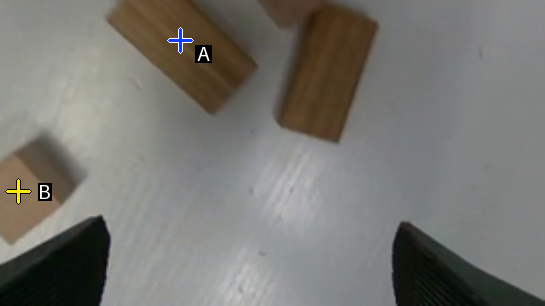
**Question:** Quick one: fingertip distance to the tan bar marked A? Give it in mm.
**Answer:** 118 millimeters

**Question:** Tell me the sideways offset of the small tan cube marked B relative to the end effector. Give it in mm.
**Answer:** left: 101 millimeters

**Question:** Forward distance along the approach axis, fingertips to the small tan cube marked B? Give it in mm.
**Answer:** 64 millimeters

